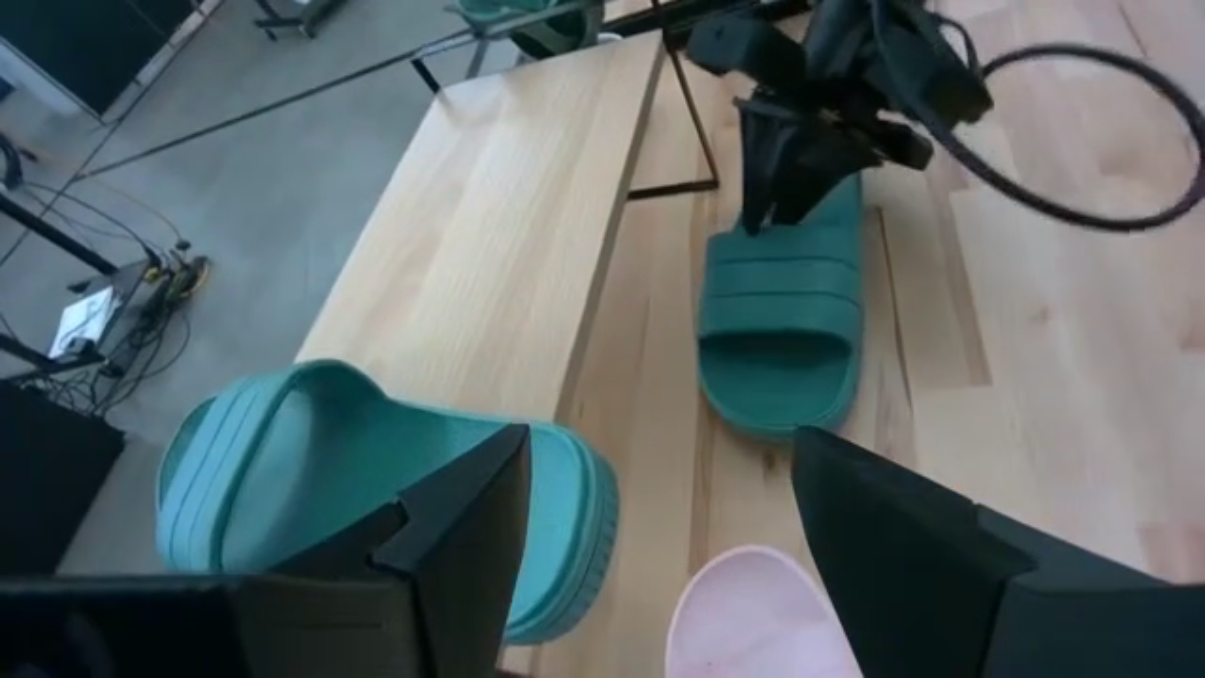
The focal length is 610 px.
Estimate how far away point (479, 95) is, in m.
0.474
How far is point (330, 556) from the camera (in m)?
0.061
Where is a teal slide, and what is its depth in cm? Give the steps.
Position in the image: (780, 307)
Opposite edges: (780, 226), (780, 437)
Apparent size = 437 - 226 = 211 px
Actual size ≈ 13.8 cm
Depth = focal length × actual size / apparent size = 610 × 13.8 / 211 = 39.9 cm
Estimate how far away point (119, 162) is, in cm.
373.3
